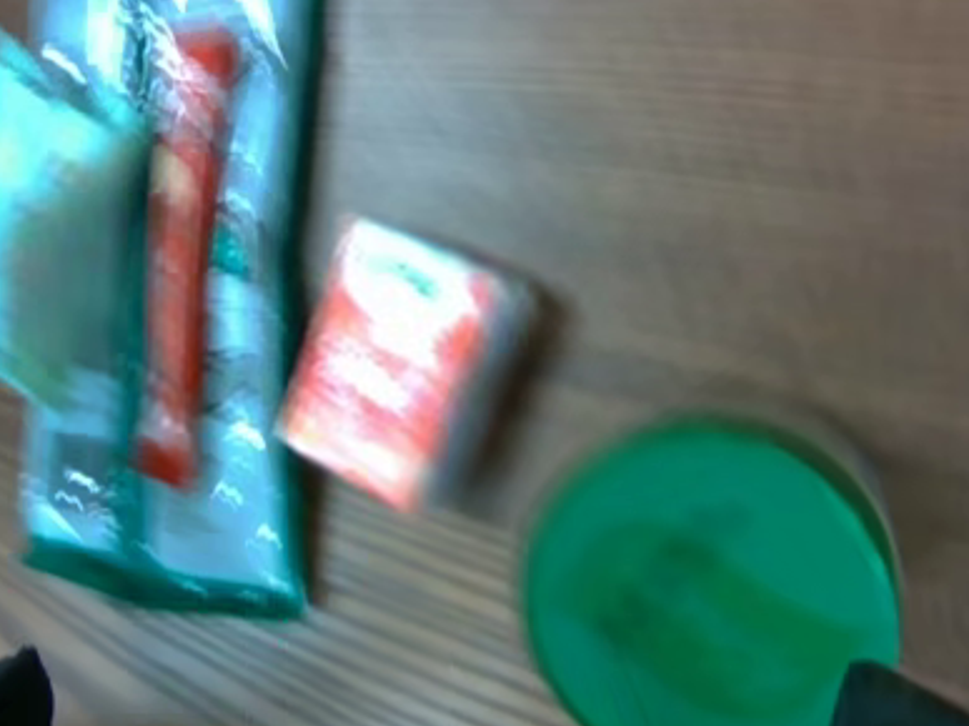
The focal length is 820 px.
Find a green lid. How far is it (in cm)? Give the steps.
Position in the image: (712, 594)
Edge pixels: (524, 600), (895, 600)
Size in the image = 895 - 524 = 371 px
Actual size: about 6.3 cm
Distance = focal length * actual size / size in the image = 820 * 6.3 / 371 = 13.9 cm
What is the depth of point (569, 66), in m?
0.23
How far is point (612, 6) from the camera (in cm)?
22.1
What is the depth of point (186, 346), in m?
0.27
